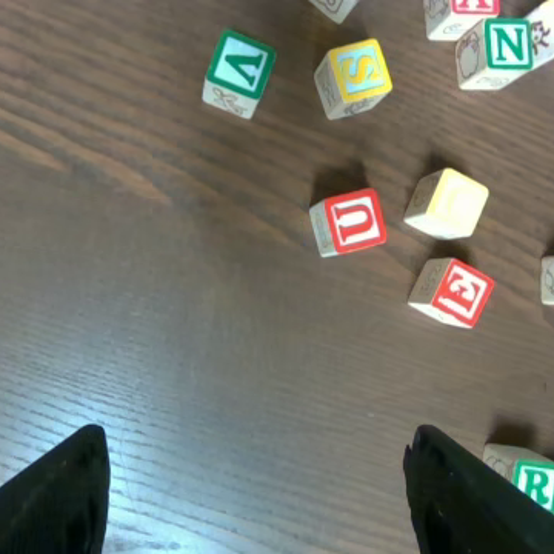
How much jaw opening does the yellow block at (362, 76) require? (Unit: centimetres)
2.9 centimetres.
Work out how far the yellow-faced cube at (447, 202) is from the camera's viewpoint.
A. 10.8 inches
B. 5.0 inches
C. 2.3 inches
A
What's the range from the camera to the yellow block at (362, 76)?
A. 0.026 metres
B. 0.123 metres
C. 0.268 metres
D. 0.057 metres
C
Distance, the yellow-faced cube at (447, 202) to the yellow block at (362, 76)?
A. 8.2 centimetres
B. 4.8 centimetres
A
